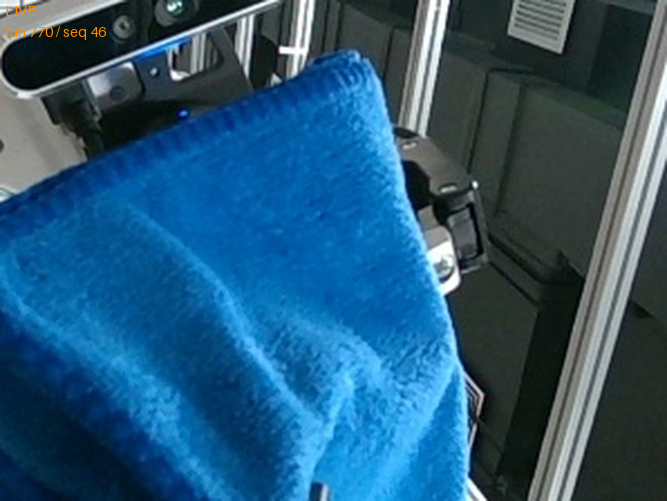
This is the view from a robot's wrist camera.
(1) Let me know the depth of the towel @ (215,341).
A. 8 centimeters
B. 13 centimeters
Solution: B
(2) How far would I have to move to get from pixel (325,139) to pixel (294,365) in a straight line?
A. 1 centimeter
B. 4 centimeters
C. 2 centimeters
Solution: B
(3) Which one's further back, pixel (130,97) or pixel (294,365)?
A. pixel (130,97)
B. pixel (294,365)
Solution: A
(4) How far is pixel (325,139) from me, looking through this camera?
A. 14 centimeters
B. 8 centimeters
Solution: A
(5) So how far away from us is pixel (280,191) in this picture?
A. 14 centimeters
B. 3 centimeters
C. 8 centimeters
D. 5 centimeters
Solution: A
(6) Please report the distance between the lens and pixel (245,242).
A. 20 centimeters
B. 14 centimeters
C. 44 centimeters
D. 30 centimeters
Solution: B
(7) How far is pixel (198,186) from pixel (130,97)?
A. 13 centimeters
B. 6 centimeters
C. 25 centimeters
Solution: A
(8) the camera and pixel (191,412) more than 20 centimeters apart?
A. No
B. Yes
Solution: A
